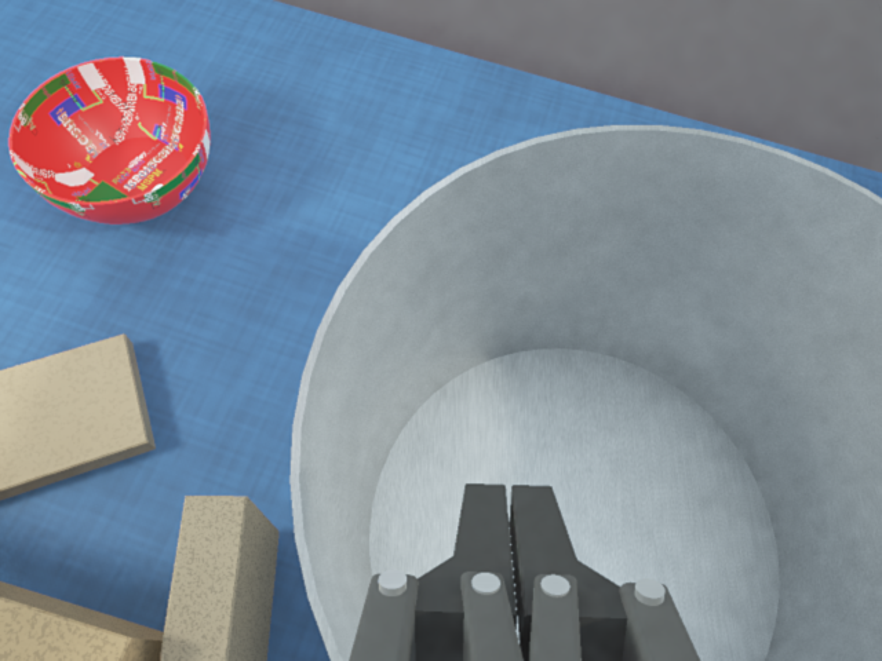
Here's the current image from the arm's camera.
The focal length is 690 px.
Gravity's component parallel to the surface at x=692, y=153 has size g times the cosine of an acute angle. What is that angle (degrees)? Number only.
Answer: 1
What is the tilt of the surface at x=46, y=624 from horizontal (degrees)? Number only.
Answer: 0
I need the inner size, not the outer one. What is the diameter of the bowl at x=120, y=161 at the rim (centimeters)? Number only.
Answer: 10.0
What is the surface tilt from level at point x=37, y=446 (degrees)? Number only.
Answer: 0
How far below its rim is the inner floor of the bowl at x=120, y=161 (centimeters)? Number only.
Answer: 4.3
